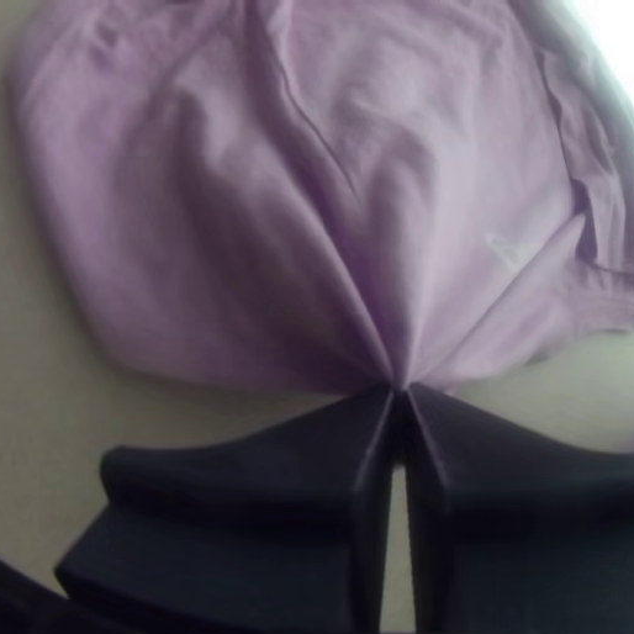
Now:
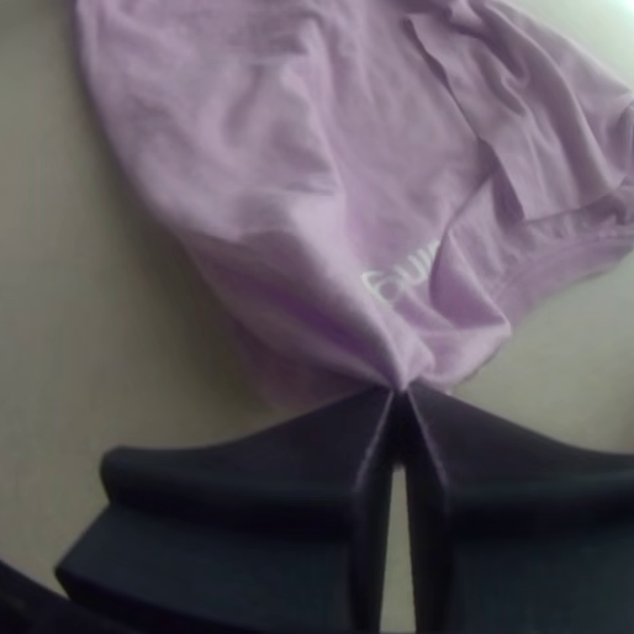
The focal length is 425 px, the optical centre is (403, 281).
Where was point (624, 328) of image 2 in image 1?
hidden
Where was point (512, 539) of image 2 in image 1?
on the gripper
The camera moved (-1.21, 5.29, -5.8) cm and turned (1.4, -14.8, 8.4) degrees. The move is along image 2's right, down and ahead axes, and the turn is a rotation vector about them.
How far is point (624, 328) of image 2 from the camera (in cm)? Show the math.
Same point in image 1: hidden, so can't triangulate
Estimated depth ~ 22.2 cm
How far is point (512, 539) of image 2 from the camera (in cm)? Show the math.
Same point in image 1: it moves with the camera, so can't triangulate
Estimated depth ~ 3.6 cm
